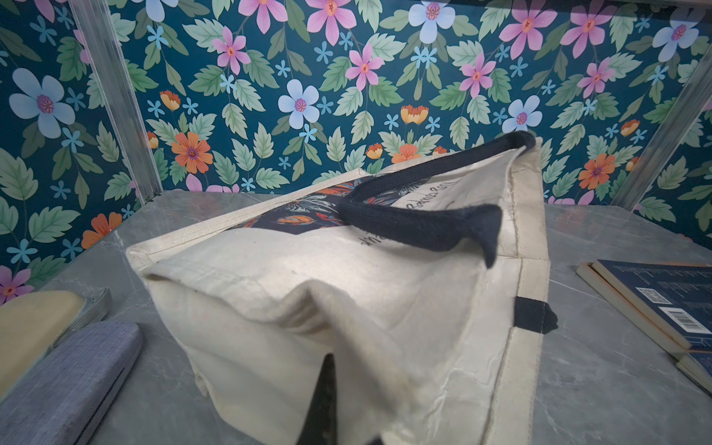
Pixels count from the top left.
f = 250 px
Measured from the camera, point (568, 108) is 54.9 centimetres away.
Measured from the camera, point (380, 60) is 49.5 centimetres away.
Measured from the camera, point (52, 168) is 39.1 centimetres away.
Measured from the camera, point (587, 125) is 56.6 centimetres away.
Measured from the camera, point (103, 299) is 27.3 centimetres away.
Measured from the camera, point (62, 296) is 25.7 centimetres away.
